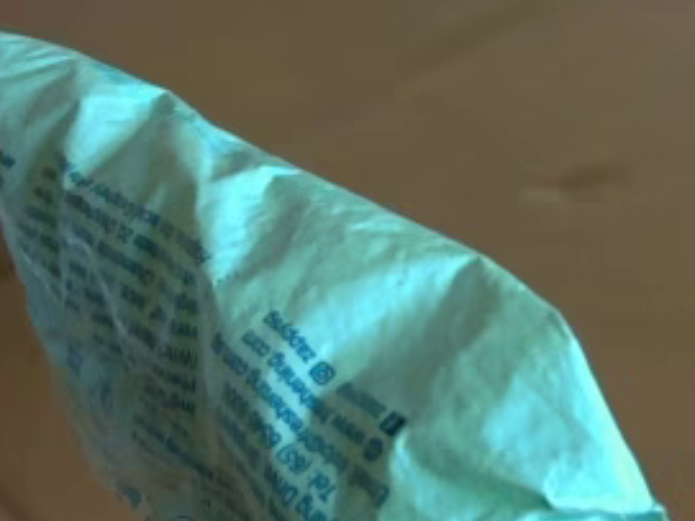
Measured in 3D, the distance from the surface at (511, 501) to the surface at (311, 463) is 17 mm.
The surface at (96, 34) lies at roughly 213 mm from the camera.
Of the surface at (511, 501) and the surface at (675, 378), the one sitting further away is the surface at (675, 378).
The estimated distance from the surface at (675, 378) to the surface at (96, 34) is 179 mm.
From where the picture was taken, the surface at (239, 296) is about 81 mm away.
